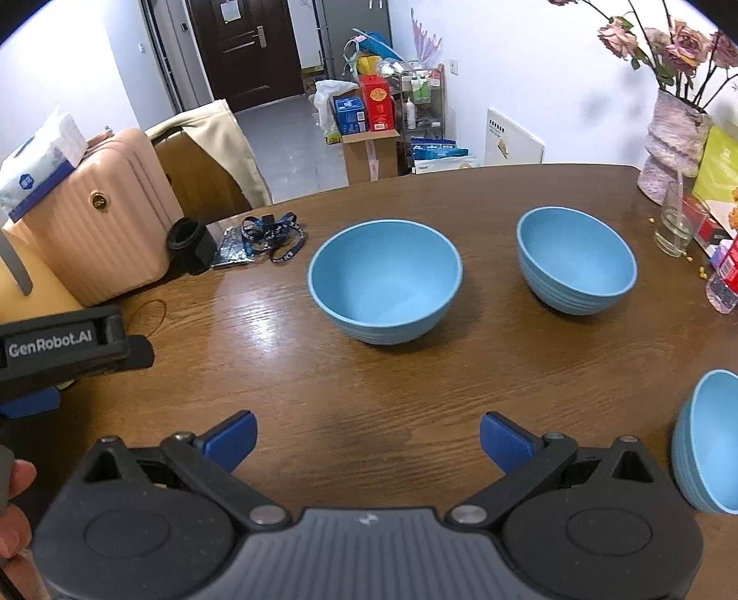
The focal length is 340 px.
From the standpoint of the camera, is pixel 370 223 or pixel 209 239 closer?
pixel 370 223

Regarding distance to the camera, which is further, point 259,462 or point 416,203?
point 416,203

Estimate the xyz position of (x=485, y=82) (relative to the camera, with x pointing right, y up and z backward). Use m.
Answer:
(0.505, 1.097, -1.151)

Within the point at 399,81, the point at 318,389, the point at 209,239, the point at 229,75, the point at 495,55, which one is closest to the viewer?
the point at 318,389

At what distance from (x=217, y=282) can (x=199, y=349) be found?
118mm

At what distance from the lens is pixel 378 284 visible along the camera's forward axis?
1.294 feet

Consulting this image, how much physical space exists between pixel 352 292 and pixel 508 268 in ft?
0.67

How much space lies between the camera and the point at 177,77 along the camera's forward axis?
2580 mm

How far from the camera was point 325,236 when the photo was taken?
1.593 feet

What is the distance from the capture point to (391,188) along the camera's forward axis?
1.805 feet

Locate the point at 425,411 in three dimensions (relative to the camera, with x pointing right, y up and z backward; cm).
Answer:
(5.1, -7.5, -31.4)

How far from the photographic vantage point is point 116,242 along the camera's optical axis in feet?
1.25

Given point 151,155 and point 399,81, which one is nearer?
point 151,155

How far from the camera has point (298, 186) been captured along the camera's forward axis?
6.885 ft

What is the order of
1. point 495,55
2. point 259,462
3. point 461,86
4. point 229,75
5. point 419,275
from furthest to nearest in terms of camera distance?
point 229,75, point 461,86, point 495,55, point 419,275, point 259,462

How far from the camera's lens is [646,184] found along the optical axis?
0.49m

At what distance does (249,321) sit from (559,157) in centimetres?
108.4

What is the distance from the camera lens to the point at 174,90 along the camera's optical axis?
2571 mm

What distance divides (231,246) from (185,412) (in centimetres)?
26.6

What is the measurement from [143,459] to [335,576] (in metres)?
0.07

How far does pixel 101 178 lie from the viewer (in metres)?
0.30

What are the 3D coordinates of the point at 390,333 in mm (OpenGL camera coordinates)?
(17, -2, -300)

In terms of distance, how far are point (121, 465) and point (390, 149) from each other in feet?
6.49
